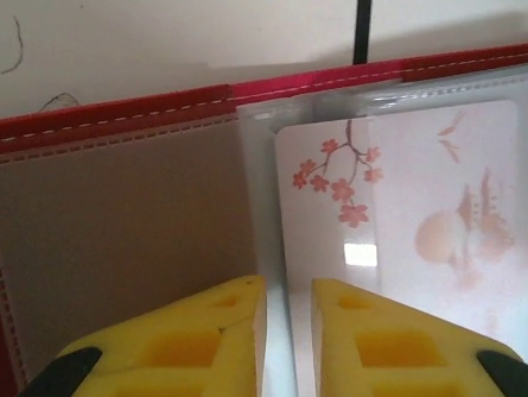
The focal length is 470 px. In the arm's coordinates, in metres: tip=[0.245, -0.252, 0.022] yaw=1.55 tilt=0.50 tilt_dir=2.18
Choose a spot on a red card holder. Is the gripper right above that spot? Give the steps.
Red card holder: at (8, 281)
Spot straight below the gripper: (279, 287)
Offset right in the image ≈ -0.050 m
Offset up in the image ≈ 0.010 m
Image right, in the arm's axes = (cos(yaw), sin(yaw)) = (cos(1.55), sin(1.55)) = (0.021, 1.000)
Image up, in the arm's axes = (-sin(yaw), cos(yaw)) = (-1.000, 0.021)
Move = offset right × image right + offset up × image up = -0.050 × (0.021, 1.000) + 0.010 × (-1.000, 0.021) = (-0.011, -0.050) m
Target = tip + move = (0.245, -0.252) + (-0.011, -0.050) = (0.234, -0.302) m
Length of the move = √((-0.011)² + (-0.050)²) = 0.051 m
Lined up (within 0.02 m)? 0.051 ≥ 0.02, so no
